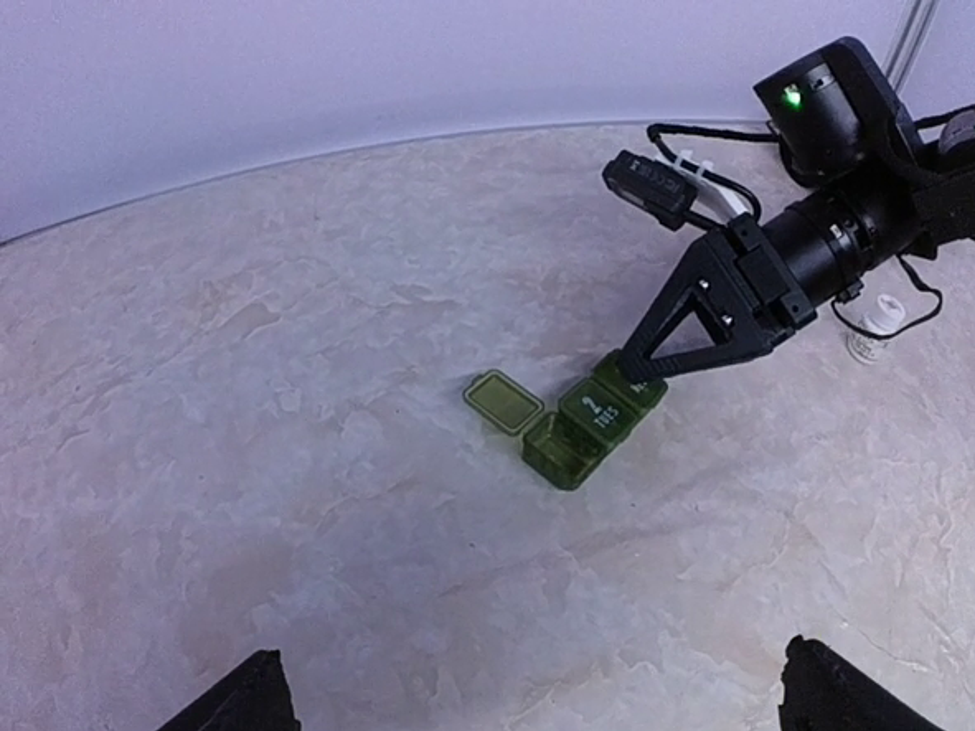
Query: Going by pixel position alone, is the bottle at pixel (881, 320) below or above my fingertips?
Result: Above.
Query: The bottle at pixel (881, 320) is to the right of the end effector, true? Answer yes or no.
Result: Yes.
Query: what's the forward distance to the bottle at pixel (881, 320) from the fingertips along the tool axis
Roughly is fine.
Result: 12 inches.
